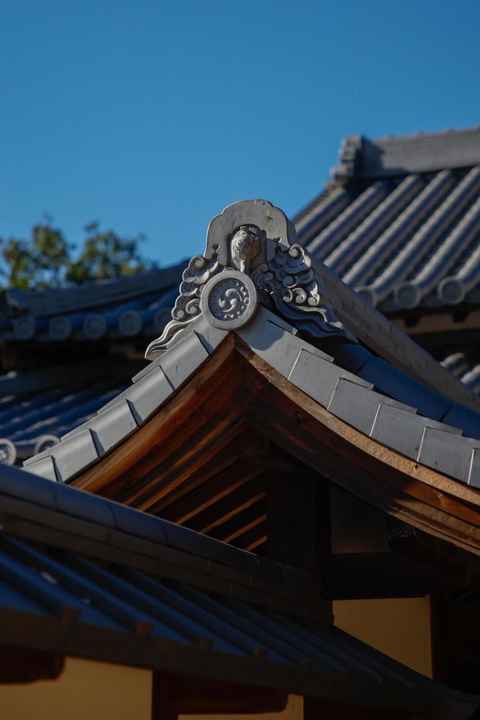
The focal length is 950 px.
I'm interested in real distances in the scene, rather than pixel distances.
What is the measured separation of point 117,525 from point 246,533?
82.1 inches

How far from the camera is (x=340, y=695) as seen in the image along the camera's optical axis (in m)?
3.23

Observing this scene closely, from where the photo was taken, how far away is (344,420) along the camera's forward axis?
314cm

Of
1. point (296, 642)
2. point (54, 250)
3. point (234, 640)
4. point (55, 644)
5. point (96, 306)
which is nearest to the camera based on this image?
point (55, 644)

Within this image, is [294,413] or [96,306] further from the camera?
[96,306]

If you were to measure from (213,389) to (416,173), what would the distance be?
7851 mm

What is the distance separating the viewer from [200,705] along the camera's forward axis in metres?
3.00

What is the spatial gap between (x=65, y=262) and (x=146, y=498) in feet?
72.2

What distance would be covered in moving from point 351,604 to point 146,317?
3416mm

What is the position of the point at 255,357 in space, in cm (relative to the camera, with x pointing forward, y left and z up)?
(336, -6, 1)

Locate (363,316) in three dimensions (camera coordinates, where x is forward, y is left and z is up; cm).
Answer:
(410, -53, 19)

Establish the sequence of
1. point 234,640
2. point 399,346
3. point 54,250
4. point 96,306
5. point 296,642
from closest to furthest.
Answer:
point 234,640
point 296,642
point 399,346
point 96,306
point 54,250

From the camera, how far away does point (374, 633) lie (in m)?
4.95

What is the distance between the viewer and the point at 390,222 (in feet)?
31.8

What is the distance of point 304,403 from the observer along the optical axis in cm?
331

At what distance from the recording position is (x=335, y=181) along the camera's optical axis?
1077 centimetres

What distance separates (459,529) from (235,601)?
0.82m

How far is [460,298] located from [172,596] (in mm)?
4661

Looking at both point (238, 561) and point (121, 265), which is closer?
point (238, 561)

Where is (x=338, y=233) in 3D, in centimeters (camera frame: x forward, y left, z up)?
(956, -99, 128)

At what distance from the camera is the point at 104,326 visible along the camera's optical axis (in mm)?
7710

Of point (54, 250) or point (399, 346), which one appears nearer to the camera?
point (399, 346)

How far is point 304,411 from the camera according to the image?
3.42 meters
